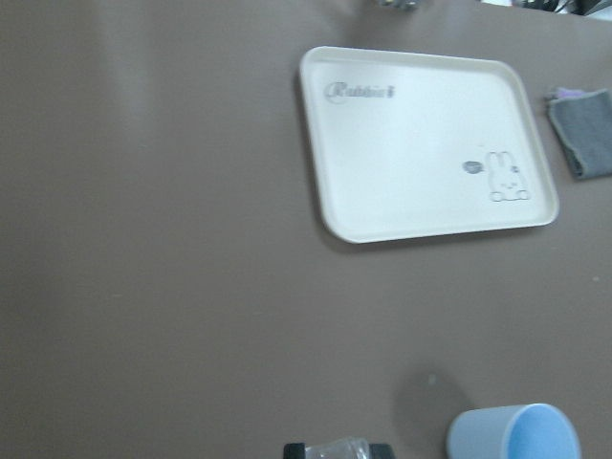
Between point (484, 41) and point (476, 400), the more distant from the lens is point (484, 41).
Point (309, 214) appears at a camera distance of 423 mm.
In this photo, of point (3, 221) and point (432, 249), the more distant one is point (432, 249).
